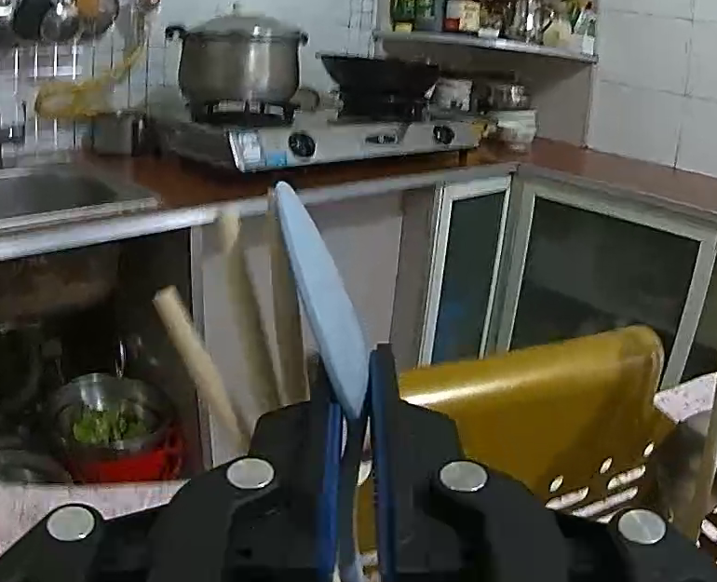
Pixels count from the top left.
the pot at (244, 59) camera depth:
983 mm
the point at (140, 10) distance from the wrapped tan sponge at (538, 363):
not in view
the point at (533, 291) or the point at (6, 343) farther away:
the point at (533, 291)
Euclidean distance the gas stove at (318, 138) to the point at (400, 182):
185 mm
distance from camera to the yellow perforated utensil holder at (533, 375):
155 mm
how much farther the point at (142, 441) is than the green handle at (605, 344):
not in the image
